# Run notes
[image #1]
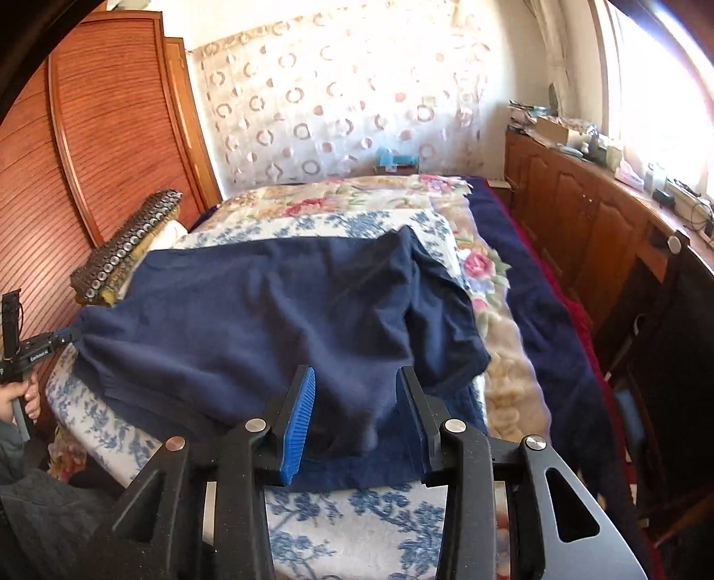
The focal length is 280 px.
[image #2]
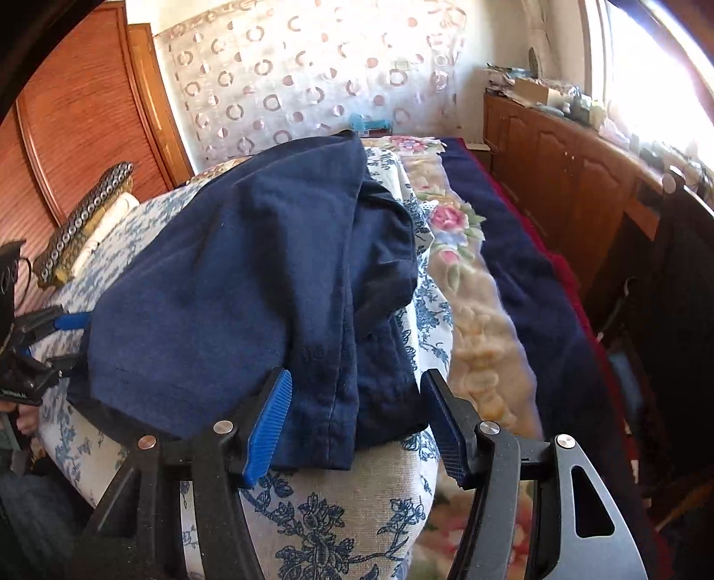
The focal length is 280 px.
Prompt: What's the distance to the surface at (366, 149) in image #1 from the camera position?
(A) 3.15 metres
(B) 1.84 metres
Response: (B)

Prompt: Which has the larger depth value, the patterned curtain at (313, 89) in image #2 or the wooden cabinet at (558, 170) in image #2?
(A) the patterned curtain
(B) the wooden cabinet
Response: (A)

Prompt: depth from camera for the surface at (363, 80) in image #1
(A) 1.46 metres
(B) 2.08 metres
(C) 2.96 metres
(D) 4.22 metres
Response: (A)

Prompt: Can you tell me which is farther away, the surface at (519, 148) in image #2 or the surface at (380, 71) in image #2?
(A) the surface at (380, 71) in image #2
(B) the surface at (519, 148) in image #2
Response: (A)

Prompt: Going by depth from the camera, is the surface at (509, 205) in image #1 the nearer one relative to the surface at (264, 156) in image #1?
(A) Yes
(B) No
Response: (A)

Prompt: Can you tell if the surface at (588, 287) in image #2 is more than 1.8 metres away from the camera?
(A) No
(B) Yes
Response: (A)

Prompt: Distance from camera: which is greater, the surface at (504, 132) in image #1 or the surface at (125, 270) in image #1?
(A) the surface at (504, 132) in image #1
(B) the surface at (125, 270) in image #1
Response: (A)

